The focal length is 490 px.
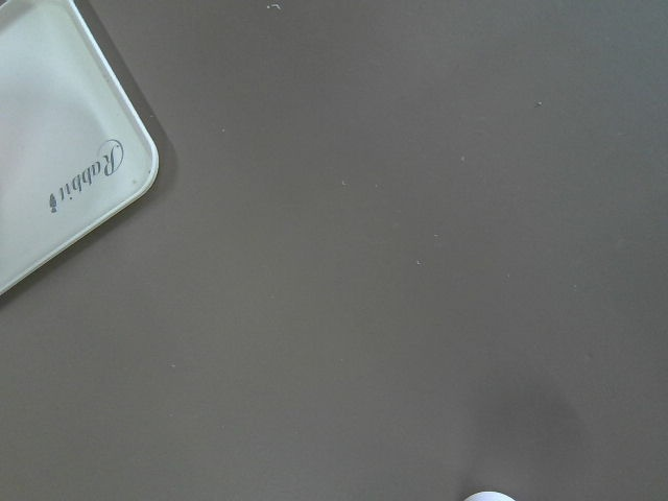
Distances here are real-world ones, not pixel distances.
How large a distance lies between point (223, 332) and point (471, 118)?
0.263 metres

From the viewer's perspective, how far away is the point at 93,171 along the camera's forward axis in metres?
0.422

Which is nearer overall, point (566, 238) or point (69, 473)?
point (566, 238)

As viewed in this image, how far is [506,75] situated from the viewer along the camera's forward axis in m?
0.371

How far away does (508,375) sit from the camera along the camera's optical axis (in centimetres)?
36.8

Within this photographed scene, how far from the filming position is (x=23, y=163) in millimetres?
434

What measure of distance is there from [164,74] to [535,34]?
304 millimetres

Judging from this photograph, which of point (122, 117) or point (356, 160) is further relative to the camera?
point (122, 117)

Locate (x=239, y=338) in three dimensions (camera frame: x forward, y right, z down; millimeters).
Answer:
(403, -79, 71)

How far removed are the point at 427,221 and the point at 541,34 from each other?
165 millimetres

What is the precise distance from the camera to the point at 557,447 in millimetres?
361

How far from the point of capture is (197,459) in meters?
0.408

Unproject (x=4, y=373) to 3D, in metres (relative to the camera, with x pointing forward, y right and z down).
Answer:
(0.440, -0.300, 0.109)

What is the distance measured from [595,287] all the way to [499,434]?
13.2cm

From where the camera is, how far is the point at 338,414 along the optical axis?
38.9 centimetres

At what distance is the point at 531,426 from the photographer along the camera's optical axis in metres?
0.364

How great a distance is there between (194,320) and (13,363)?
181mm

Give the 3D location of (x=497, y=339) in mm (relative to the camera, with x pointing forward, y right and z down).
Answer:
(369, 124, 66)

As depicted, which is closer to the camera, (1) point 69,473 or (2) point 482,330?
(2) point 482,330

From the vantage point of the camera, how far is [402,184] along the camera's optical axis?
1.256ft

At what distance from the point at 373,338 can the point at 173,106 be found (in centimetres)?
25.8
